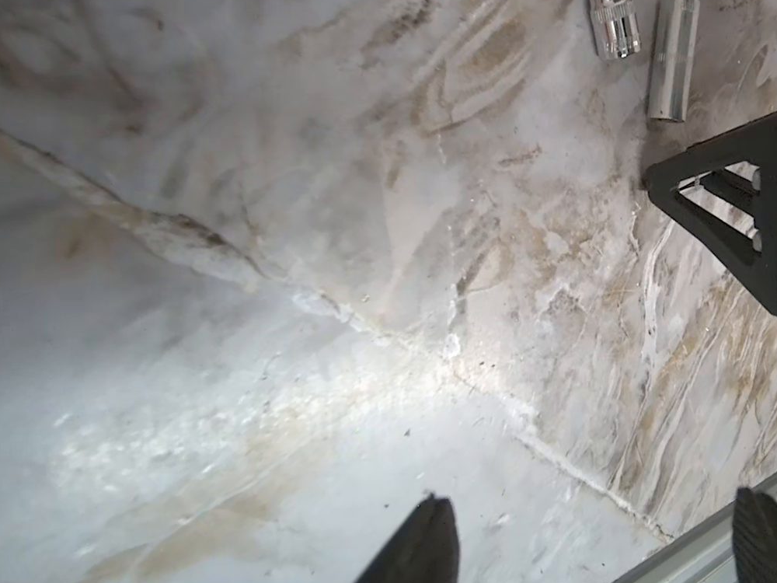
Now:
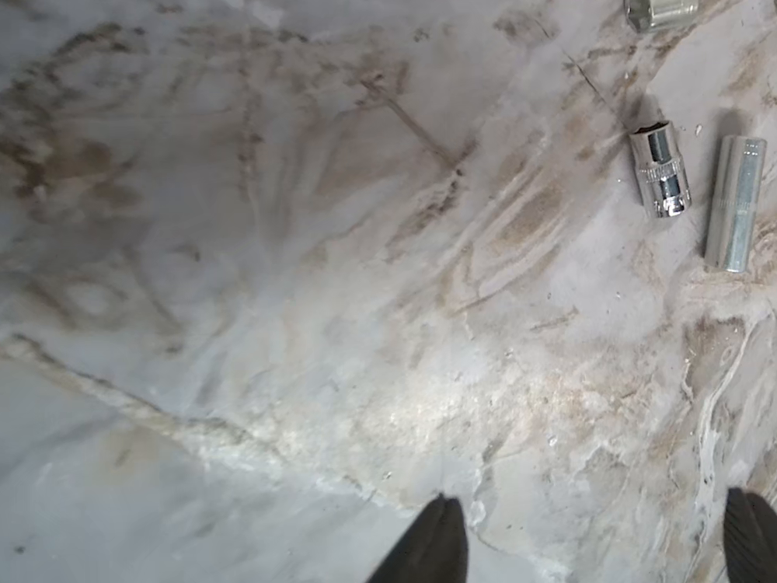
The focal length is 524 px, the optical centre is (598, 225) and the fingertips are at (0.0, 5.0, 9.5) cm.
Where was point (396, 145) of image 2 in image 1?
out of view
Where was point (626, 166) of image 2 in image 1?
[582, 12]
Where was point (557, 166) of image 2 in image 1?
out of view
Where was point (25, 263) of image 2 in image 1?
out of view
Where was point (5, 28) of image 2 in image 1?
out of view
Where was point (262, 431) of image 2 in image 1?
[234, 236]
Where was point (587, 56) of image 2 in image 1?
out of view
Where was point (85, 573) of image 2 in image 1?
[28, 383]
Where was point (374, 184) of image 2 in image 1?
out of view
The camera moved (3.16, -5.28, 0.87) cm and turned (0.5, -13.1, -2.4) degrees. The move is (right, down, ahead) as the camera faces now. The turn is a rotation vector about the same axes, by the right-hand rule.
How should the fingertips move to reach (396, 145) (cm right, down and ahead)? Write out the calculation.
In image 1: out of view, so can't triangulate
Estimated depth ~ 14.8 cm
Right of the camera ~ -5.7 cm
Down from the camera ~ -2.1 cm
From the fingertips = (right, down, depth) - fingertips = (-5.7, -2.1, 14.8) - (0.0, 5.0, 9.5) = (-5.7, -7.1, 5.3) cm
Between the fingers? no
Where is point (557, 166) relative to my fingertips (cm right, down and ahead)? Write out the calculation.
In image 1: out of view, so can't triangulate
Estimated depth ~ 17.2 cm
Right of the camera = (x - centre x) * depth / focal length = (557 - 598) * 17.2 / 524 = -1.3 cm
Down from the camera = (y - centre y) * depth / focal length = (166 - 225) * 17.2 / 524 = -1.9 cm
From the fingertips = (right, down, depth) - fingertips = (-1.3, -1.9, 17.2) - (0.0, 5.0, 9.5) = (-1.3, -6.9, 7.7) cm
Between the fingers? no
